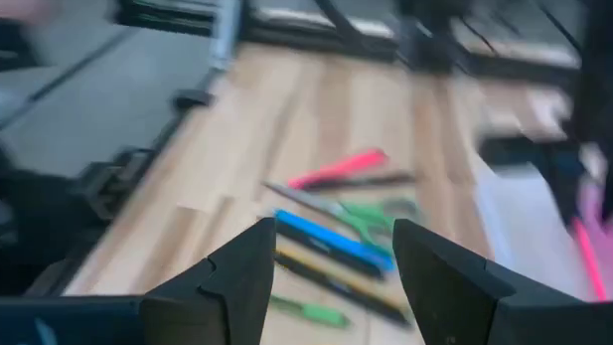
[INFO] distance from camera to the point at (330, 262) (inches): 12.7
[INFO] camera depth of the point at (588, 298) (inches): 12.2
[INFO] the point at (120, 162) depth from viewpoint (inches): 13.7
